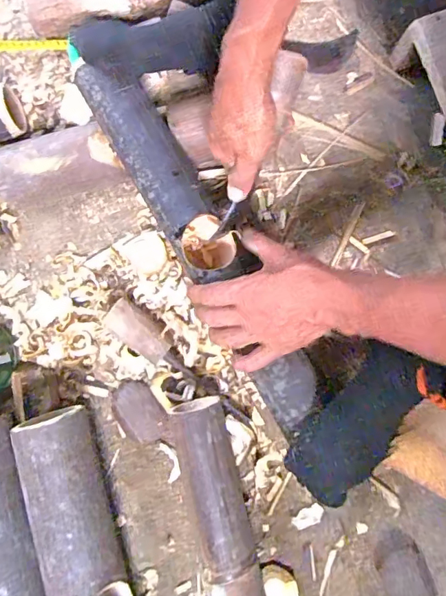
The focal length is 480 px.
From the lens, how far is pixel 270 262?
1.583ft

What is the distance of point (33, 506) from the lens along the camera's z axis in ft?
1.608

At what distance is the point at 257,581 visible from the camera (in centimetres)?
53.1

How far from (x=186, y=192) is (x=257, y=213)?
11.9 cm

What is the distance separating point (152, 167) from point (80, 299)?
190mm

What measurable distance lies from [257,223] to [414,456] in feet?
1.013

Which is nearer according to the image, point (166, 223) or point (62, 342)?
point (166, 223)

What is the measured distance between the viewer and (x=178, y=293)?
57.8cm

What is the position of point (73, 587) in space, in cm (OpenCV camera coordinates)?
(-14.2, 27.0, 49.4)

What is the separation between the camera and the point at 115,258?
0.583 m

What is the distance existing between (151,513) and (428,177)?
0.510 metres

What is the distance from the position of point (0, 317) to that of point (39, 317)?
47 millimetres

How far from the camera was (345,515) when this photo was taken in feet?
1.901

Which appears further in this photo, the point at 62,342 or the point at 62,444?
the point at 62,342

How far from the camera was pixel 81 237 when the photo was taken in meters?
0.587

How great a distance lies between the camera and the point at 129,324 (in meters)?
0.549

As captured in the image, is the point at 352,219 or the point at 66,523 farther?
the point at 352,219

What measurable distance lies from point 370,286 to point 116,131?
0.304 meters

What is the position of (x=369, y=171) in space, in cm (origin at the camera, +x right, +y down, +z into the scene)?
(18.2, -16.0, 57.2)

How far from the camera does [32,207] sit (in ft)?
1.915

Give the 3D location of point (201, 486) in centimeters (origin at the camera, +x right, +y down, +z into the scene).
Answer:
(-2.2, 18.9, 52.2)
